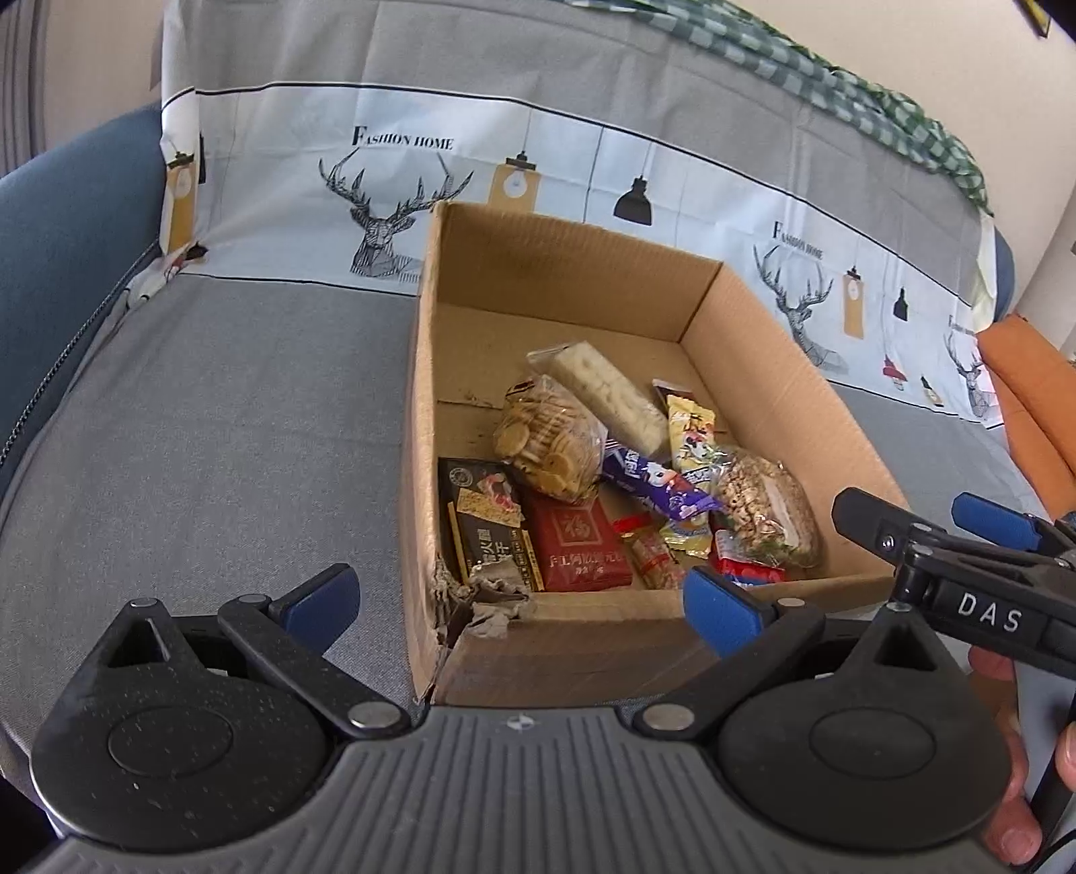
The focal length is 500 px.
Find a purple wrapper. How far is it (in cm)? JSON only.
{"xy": [659, 487], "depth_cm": 29.5}
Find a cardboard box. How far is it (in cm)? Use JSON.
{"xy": [510, 286], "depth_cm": 43.5}
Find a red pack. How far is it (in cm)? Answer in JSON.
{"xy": [577, 544], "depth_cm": 28.5}
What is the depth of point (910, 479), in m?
0.516
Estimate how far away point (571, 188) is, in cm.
58.5
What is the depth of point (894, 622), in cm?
7.4
